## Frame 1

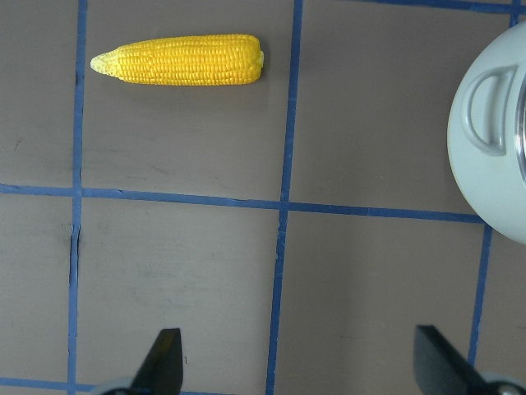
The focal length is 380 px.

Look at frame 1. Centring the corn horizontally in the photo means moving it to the right.
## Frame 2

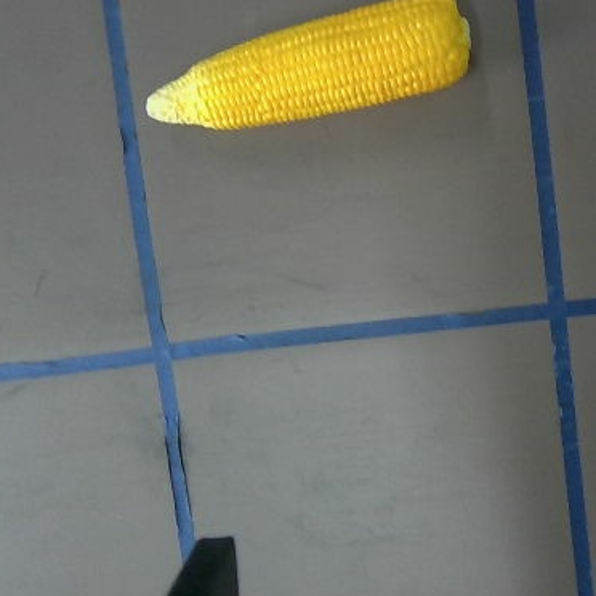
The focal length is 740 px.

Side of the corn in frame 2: right.
